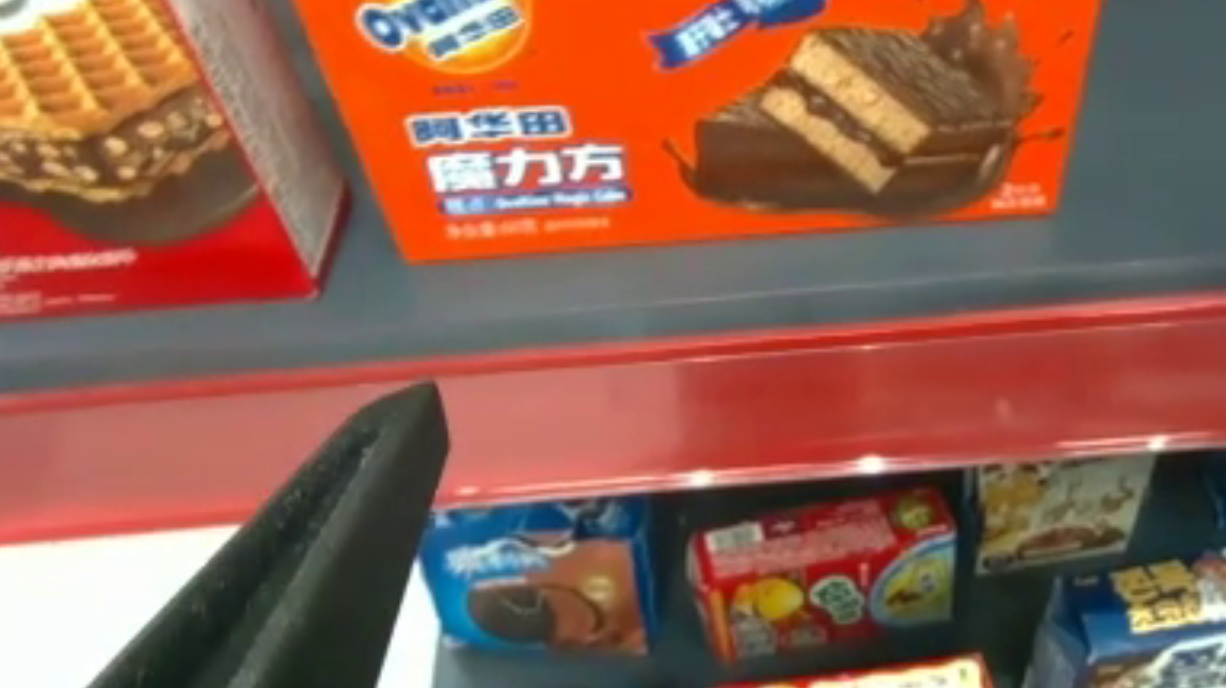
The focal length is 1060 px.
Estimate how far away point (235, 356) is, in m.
0.275
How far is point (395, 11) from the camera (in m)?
0.233
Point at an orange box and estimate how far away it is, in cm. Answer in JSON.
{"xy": [702, 62], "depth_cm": 24.6}
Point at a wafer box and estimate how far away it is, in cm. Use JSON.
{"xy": [49, 94], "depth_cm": 23.3}
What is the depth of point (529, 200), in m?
0.273
